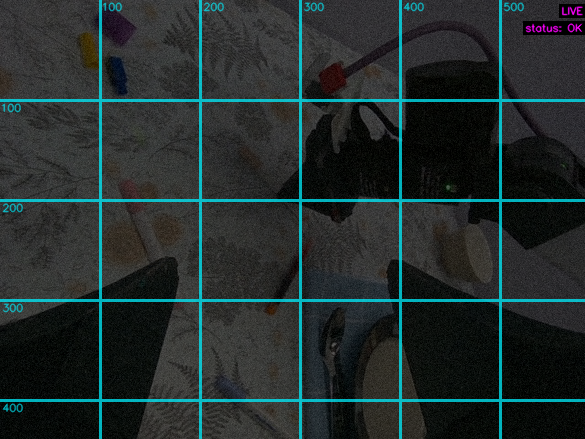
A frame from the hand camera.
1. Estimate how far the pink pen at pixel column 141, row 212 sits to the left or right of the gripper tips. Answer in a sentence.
I'd say 5.0in left.
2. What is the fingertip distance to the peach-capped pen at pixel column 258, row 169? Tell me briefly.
Something like 11.8in.
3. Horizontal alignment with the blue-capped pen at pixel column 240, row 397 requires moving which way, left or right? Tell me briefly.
Hmm, left.
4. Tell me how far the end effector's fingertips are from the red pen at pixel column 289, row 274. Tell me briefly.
approx 10.9in
